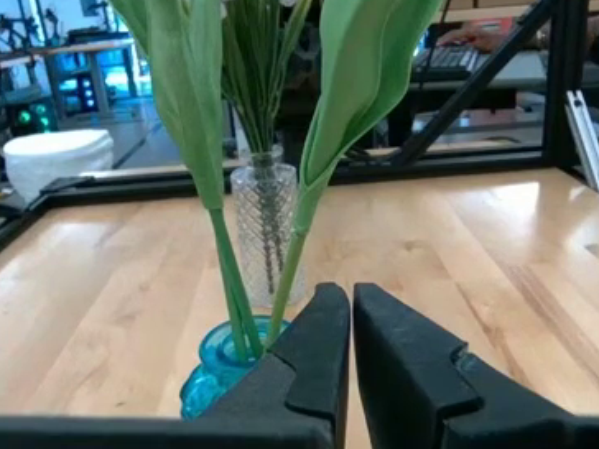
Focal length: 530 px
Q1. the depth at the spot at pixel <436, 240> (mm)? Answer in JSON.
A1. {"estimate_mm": 564}

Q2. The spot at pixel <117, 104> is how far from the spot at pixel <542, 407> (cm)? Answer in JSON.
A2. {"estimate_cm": 532.3}

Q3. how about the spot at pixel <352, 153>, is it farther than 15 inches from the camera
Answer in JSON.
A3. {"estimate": true}

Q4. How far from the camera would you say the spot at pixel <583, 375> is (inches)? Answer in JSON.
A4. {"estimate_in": 13.8}

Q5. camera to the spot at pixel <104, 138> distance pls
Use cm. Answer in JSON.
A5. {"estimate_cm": 240.4}

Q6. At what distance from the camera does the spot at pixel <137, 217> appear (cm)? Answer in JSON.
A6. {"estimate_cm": 69.9}

